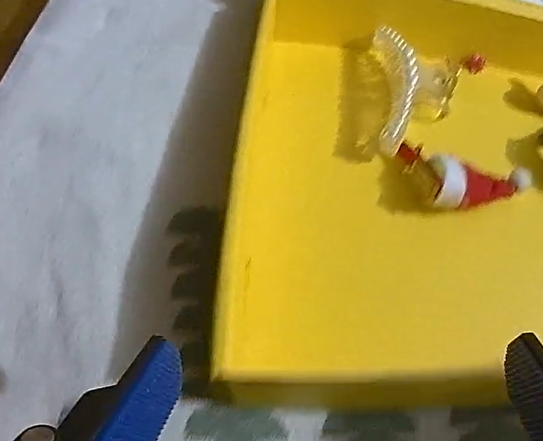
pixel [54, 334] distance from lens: 219 millimetres
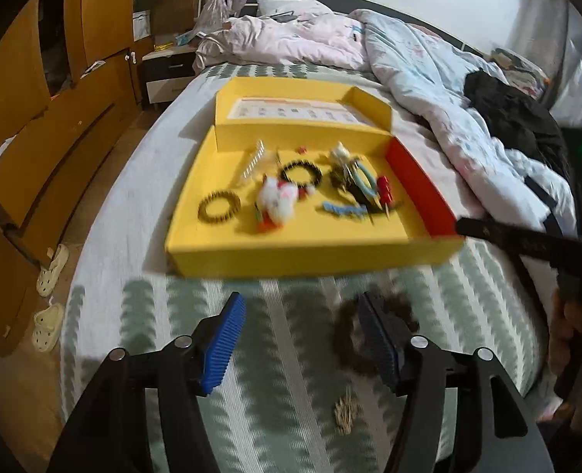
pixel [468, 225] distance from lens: 168 millimetres
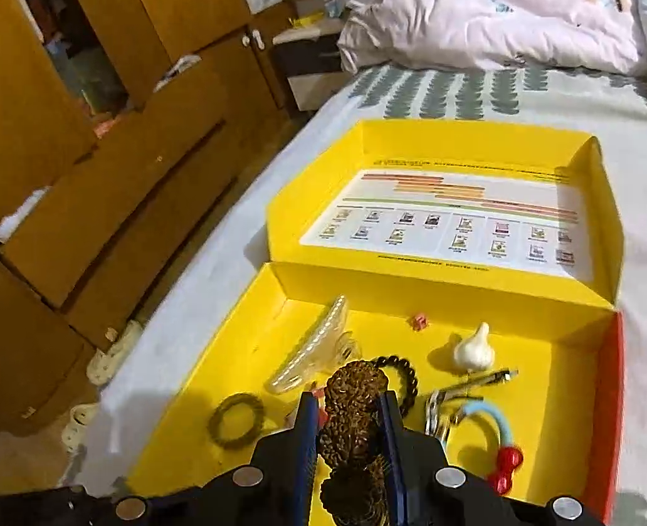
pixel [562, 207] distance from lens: 354 millimetres
